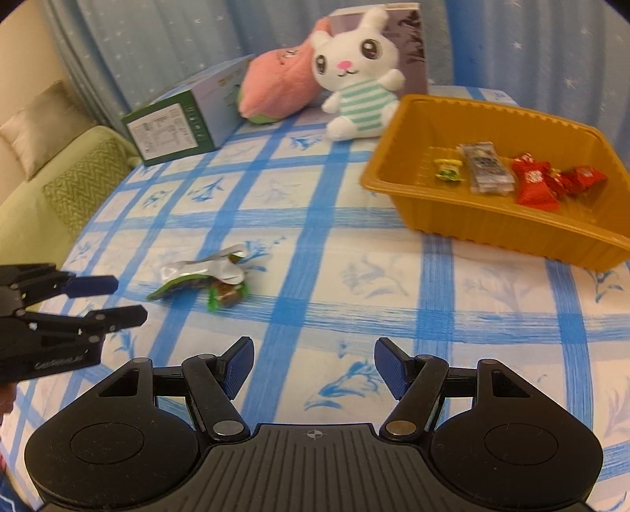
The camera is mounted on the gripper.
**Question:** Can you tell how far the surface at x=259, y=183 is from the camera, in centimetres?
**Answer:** The surface at x=259, y=183 sits about 36.6 centimetres away.

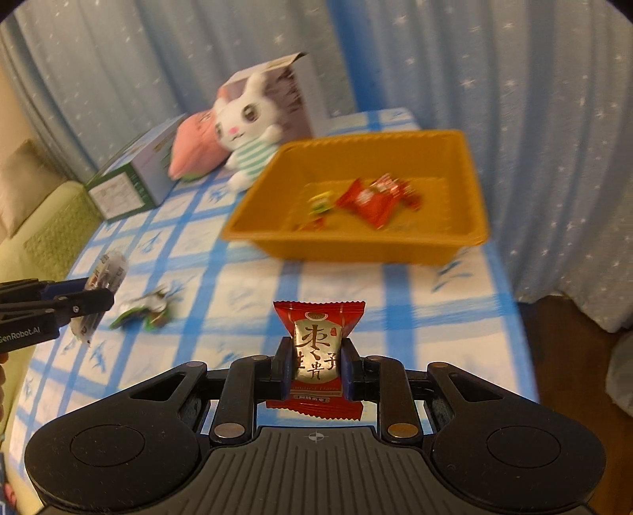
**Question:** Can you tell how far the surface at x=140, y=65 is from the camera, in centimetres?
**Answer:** The surface at x=140, y=65 sits about 62.3 centimetres away.

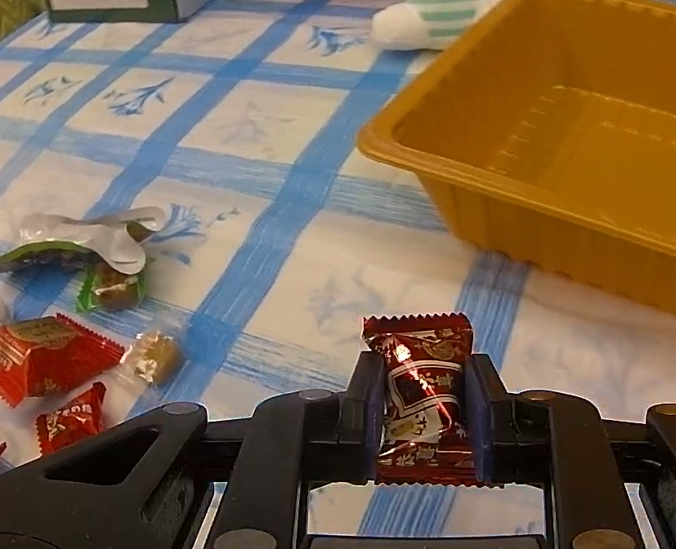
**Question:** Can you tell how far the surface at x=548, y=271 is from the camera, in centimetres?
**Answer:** The surface at x=548, y=271 sits about 27.7 centimetres away.

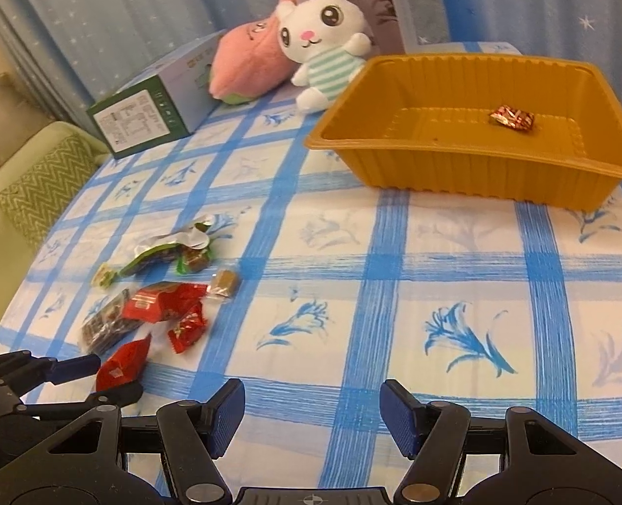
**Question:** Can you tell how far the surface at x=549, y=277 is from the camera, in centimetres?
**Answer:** The surface at x=549, y=277 sits about 22.3 centimetres away.

